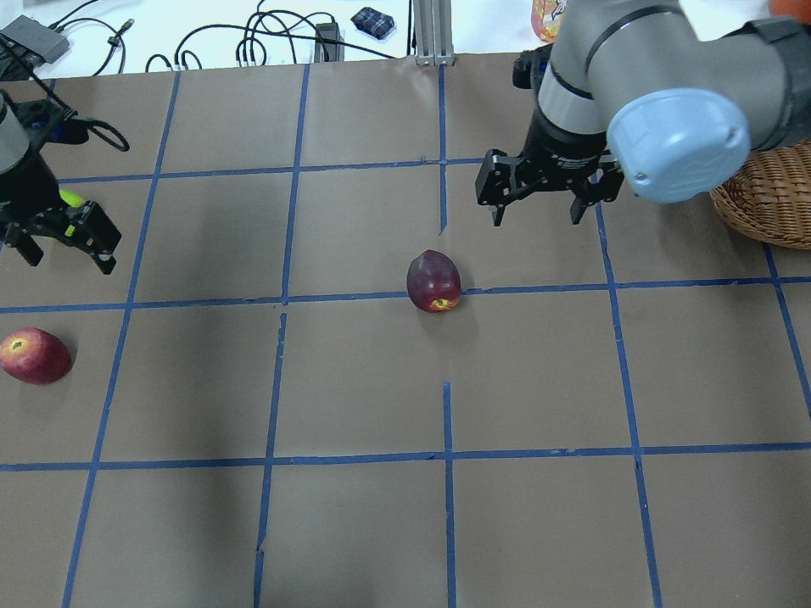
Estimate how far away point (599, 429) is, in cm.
79.0
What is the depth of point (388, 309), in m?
0.874
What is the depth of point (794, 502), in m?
0.740
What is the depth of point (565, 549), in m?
0.733
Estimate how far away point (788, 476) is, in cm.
75.1
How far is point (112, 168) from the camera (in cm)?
102.0
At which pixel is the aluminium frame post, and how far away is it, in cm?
(432, 16), 97.3 cm
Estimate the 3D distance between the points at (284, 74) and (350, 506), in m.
0.774
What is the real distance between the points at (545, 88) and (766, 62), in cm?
17.9
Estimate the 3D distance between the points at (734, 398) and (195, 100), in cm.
101.1
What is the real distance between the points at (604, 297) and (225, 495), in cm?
59.2
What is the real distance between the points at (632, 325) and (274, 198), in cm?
59.6
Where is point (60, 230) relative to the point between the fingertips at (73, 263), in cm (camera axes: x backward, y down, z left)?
6.9, -3.1, -2.8
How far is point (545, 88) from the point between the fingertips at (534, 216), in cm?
19.8
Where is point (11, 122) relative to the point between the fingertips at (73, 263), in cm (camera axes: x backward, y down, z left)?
16.3, -11.9, -4.2
